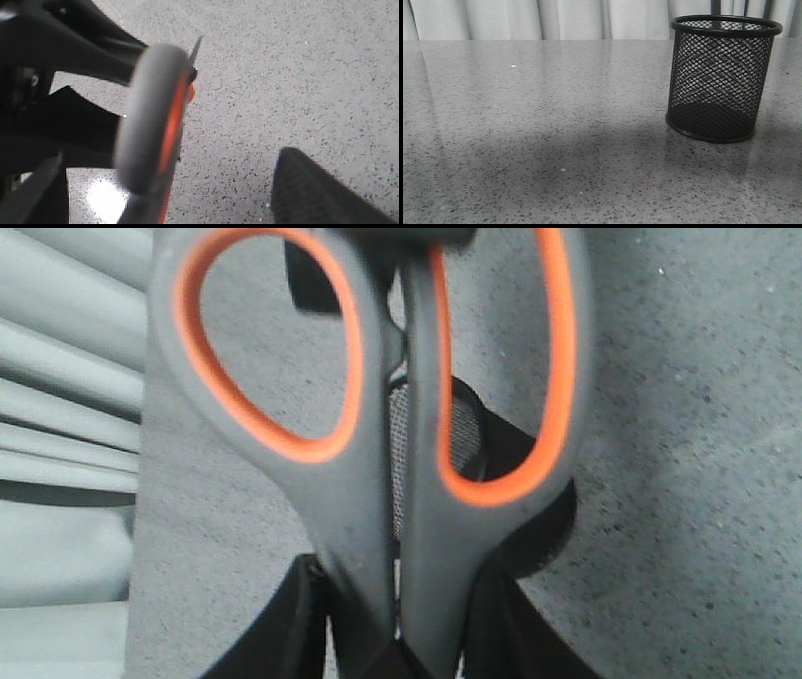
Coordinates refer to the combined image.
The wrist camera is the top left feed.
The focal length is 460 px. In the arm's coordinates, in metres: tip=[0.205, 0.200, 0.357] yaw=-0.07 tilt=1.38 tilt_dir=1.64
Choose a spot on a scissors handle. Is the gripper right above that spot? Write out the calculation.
Scissors handle: pixel (154, 119)
Going straight down, the gripper lands at: (174, 186)
Error right in the picture ≈ 0.005 m (measured parallel to the ground, though from here the point appears left of the landing spot)
Error up in the picture ≈ 0.007 m
Picture right, in the arm's axes = (cos(yaw), sin(yaw)) = (cos(-0.07), sin(-0.07)) = (0.998, -0.070)
Picture up, in the arm's axes = (-sin(yaw), cos(yaw)) = (0.070, 0.998)
Move = error right × picture right + error up × picture up = 0.005 × (0.998, -0.070) + 0.007 × (0.070, 0.998) = (0.005, 0.007) m
Goal = tip + move = (0.205, 0.200) + (0.005, 0.007) = (0.210, 0.207) m
Length of the move = √(0.005² + 0.007²) = 0.009 m
Lined up (within 0.02 m)? 0.009 < 0.02, so yes
